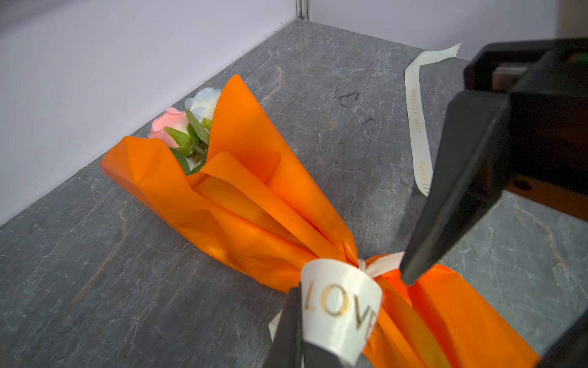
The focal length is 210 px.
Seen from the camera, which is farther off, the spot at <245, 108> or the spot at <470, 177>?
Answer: The spot at <245, 108>.
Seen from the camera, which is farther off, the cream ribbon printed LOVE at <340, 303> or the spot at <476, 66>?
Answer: The spot at <476, 66>.
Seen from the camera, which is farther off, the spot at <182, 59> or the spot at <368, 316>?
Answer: The spot at <182, 59>.
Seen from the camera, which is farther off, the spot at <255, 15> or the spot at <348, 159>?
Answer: The spot at <255, 15>.
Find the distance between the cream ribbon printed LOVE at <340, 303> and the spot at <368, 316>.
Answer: Approx. 0.011 meters.
